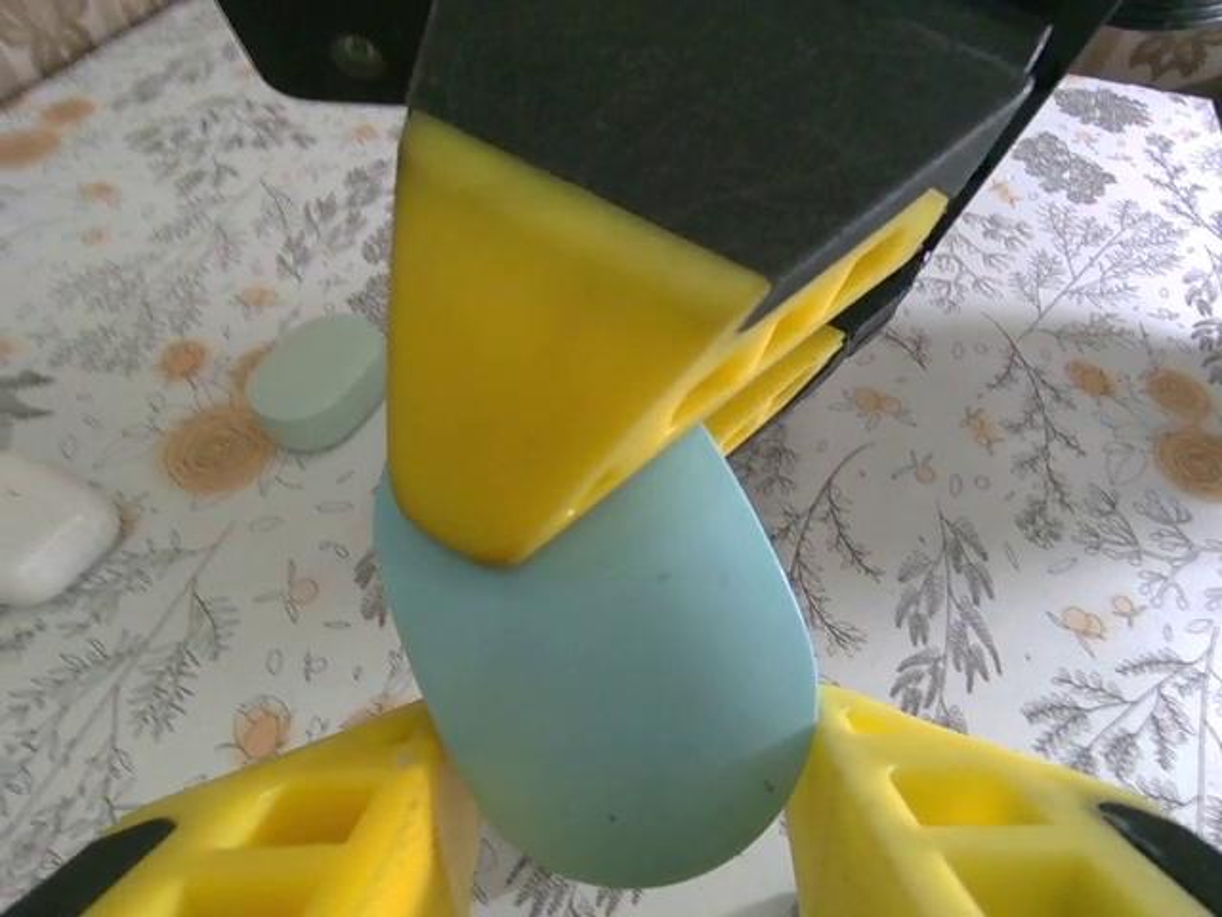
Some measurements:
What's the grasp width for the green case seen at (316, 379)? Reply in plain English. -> Looks like 0.059 m.
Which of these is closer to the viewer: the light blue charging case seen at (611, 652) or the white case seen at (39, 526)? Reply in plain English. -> It looks like the light blue charging case is nearer.
